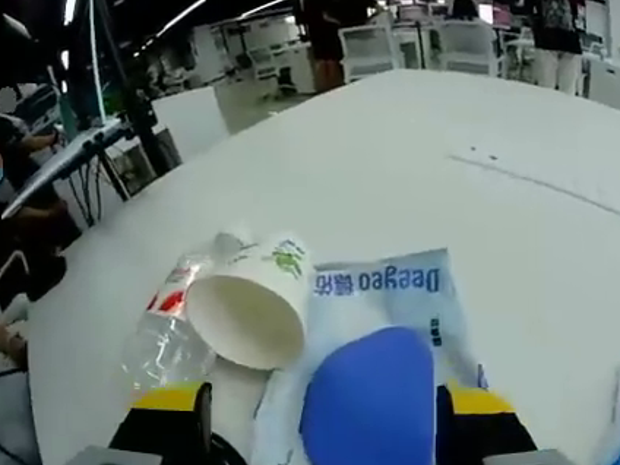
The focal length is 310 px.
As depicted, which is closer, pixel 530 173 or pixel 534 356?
pixel 534 356

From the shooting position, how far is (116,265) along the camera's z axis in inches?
13.54

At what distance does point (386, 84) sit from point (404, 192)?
583 millimetres

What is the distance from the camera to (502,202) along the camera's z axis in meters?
0.273

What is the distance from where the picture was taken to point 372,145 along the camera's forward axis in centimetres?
43.7

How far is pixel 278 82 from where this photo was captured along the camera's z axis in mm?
4323

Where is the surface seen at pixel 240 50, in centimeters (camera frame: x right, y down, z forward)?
(-126.9, -330.9, 480.3)

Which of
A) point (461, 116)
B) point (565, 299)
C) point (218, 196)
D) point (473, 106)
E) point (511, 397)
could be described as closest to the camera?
point (511, 397)

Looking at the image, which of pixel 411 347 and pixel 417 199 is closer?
pixel 411 347

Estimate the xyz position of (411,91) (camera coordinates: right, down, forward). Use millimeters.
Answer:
(238, -341, 656)

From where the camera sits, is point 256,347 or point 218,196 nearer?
point 256,347

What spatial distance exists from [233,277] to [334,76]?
11.412ft

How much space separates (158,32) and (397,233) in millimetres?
5922

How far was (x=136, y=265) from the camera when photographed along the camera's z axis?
13.05 inches

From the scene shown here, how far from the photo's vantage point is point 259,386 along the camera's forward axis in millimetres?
182

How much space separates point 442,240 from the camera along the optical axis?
0.825 feet

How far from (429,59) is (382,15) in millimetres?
787

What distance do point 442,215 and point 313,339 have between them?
0.175m

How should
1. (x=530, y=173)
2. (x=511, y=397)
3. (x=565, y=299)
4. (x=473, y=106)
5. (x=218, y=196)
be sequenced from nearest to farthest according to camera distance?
(x=511, y=397), (x=565, y=299), (x=530, y=173), (x=218, y=196), (x=473, y=106)

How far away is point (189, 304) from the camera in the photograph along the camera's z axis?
0.570ft

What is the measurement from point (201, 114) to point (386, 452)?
2.113 meters

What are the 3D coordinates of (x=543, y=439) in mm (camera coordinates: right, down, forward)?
(130, 113, 105)

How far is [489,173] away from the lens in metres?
0.319
